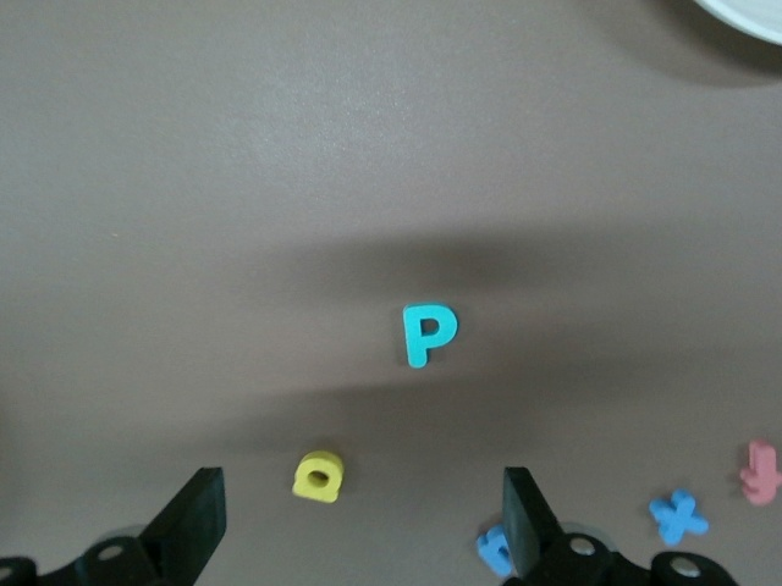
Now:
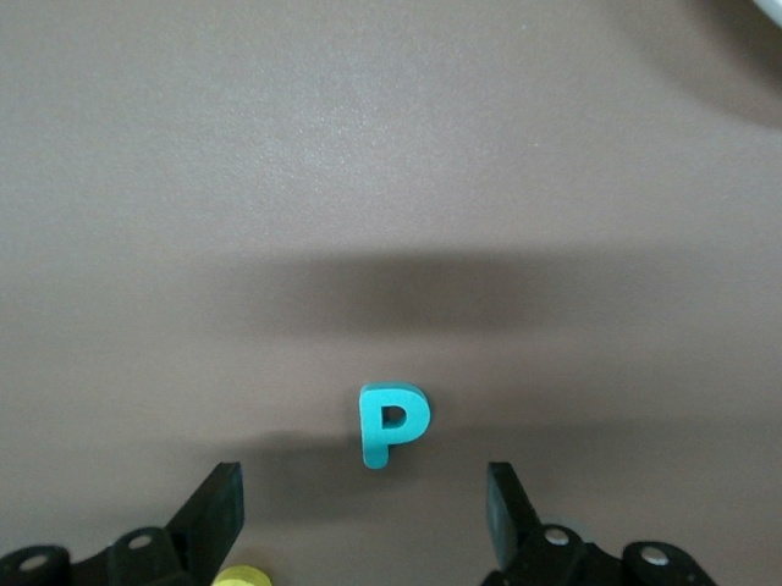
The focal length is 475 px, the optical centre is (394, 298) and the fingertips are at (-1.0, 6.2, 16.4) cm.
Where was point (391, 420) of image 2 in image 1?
[427, 330]
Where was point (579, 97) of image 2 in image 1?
[559, 72]
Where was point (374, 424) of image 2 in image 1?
[415, 333]
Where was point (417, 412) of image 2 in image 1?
[447, 322]
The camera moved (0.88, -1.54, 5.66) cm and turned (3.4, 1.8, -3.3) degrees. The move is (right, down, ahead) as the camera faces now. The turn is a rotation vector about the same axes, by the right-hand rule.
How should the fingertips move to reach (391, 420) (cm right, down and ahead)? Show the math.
In image 1: (427, 330)
Lens distortion: small
Corrected for the turn = (427, 330) rotated by (-3.4, -1.8, 3.3) degrees = (409, 360)
Disparity in y = 360 − 420 = -60 px
Pixels from centre = 360 − 298 = 62 px
Depth = (focal length × move down − pixels from centre × move ahead) ÷ disparity = (475 × (-1.54) − 62 × 5.66) ÷ (-60) = (-731.5 − 350.92) ÷ (-60) = -1082.42 ÷ (-60) = 18.0 cm
Right of the camera = (x − centre x) × depth ÷ focal length = (391 − 394) × 18.0 ÷ 475 = -0.1 cm
Down from the camera = (y − centre y) × depth ÷ focal length = (420 − 298) × 18.0 ÷ 475 = 4.6 cm
Offset = (right, down, depth) − fingertips = (-0.1, 4.6, 18.0) − (-1.0, 6.2, 16.4) = (0.9, -1.6, 1.6) cm
Would the fingertips close on that exact spot? no
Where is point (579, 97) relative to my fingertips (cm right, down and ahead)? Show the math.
In image 1: (559, 72)
Lens distortion: small
Corrected for the turn = (559, 72) rotated by (-3.4, -1.8, 3.3) degrees = (550, 117)
Disparity in x = 550 − 579 = -29 px
Pixels from centre = 550 − 394 = 156 px
Depth = (focal length × move right − pixels from centre × move ahead) ÷ disparity = (475 × 0.88 − 156 × 5.66) ÷ (-29) = (418 − 882.96) ÷ (-29) = -464.96 ÷ (-29) = 16.0 cm
Right of the camera = (x − centre x) × depth ÷ focal length = (579 − 394) × 16.0 ÷ 475 = 6.2 cm
Down from the camera = (y − centre y) × depth ÷ focal length = (97 − 298) × 16.0 ÷ 475 = -6.8 cm
Offset = (right, down, depth) − fingertips = (6.2, -6.8, 16.0) − (-1.0, 6.2, 16.4) = (7.2, -13.0, -0.4) cm
Would the fingertips close on that exact spot? no
